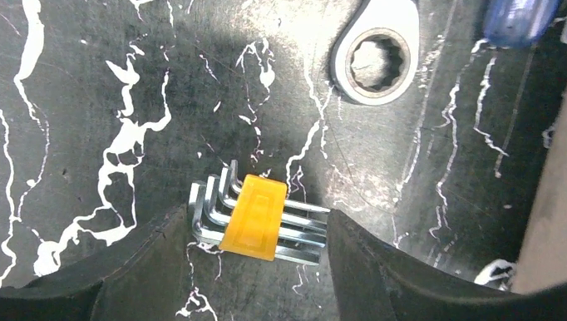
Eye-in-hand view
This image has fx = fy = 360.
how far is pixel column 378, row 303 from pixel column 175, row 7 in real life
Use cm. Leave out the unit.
12.4

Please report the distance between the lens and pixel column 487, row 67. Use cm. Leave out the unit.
15.5

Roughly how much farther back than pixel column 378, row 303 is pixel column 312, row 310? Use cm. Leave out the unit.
10.1

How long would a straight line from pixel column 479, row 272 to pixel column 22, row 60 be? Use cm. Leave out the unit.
22.6

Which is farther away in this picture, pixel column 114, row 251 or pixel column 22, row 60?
pixel column 22, row 60

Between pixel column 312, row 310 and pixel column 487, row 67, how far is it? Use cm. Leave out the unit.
13.6

